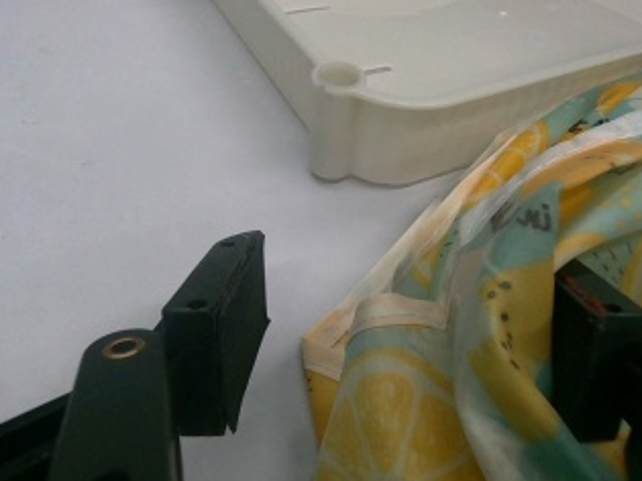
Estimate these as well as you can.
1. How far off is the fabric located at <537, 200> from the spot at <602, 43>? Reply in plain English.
It comes to 0.238 metres.
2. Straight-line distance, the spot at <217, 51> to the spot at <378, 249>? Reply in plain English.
I get 0.131 metres.
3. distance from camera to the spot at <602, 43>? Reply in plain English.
Roughly 0.243 metres from the viewpoint.
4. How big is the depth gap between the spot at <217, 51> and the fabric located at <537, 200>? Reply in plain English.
0.139 metres.
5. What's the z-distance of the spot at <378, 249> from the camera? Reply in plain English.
It's about 0.141 metres away.
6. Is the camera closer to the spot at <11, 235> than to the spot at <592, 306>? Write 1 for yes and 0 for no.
0
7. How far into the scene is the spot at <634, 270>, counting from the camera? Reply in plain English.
The spot at <634, 270> sits about 0.085 metres away.
